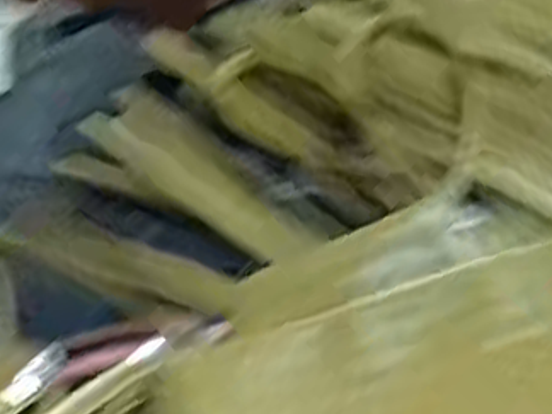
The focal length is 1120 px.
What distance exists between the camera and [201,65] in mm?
588

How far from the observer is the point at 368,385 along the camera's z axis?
403mm

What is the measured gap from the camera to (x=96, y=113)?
0.569 meters

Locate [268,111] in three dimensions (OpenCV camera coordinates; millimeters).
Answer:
(-3, -47, 561)

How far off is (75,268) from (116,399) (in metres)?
0.120

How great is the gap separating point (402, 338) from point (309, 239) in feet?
0.386

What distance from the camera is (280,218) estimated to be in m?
0.534

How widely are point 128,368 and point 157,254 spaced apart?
0.105 meters

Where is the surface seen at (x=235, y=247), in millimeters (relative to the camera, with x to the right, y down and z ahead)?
(-18, 19, 521)

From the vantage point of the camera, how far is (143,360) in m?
0.435

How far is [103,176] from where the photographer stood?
1.821 ft

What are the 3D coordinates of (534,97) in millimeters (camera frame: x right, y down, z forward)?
(128, -54, 549)

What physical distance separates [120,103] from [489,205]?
0.645ft

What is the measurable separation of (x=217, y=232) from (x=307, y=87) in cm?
8.6

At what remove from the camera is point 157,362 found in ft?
1.412

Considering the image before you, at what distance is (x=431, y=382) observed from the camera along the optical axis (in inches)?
15.76

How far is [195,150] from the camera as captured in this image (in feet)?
1.828
